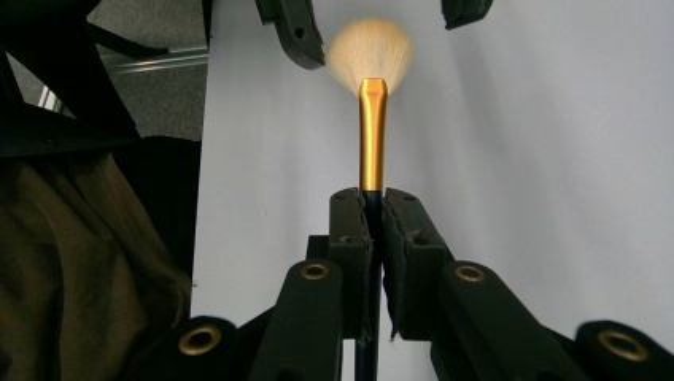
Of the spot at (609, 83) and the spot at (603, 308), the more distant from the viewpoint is the spot at (609, 83).
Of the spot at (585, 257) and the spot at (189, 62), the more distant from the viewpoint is the spot at (189, 62).
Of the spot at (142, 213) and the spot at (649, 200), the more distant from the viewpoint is the spot at (142, 213).
